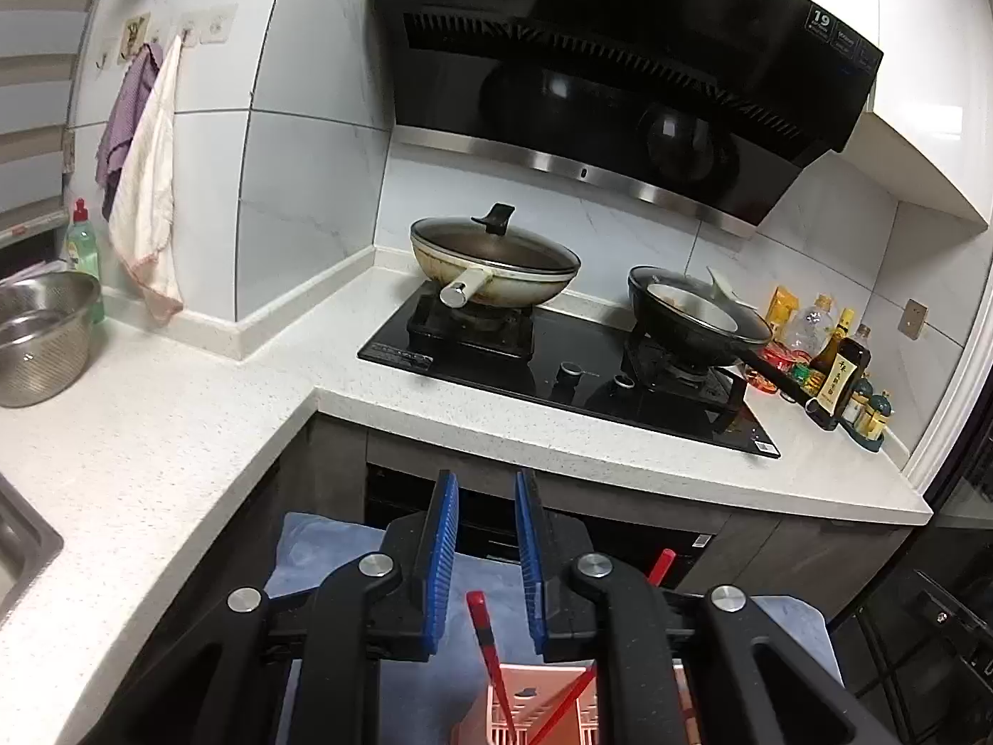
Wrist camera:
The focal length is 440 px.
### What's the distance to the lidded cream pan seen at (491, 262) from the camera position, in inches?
That's 26.3 in.

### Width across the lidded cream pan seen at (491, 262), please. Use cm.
Around 17.0 cm, I'd say.

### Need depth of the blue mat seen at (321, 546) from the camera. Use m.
Somewhere near 0.409 m.

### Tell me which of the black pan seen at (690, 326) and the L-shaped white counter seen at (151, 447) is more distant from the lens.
I'd go with the black pan.

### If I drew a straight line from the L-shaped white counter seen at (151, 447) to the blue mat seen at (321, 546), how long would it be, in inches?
9.0 in or so.

